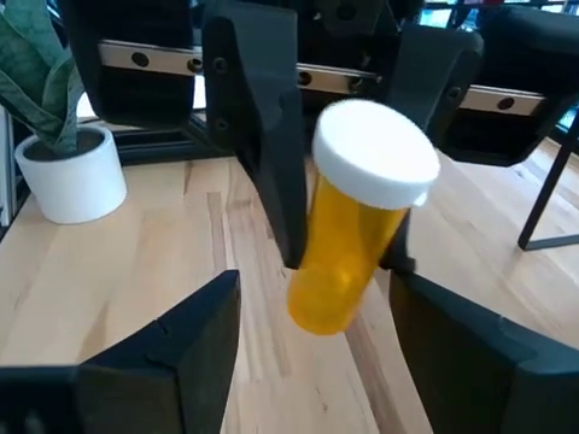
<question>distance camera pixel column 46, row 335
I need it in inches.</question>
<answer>12.1 in</answer>
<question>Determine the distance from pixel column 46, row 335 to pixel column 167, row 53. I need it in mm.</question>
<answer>277 mm</answer>
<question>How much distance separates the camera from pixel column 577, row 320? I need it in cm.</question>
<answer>32.3 cm</answer>
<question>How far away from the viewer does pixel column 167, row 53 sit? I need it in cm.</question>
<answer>13.4 cm</answer>
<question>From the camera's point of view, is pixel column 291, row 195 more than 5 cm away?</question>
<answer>yes</answer>
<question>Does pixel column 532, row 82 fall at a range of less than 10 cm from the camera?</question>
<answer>no</answer>
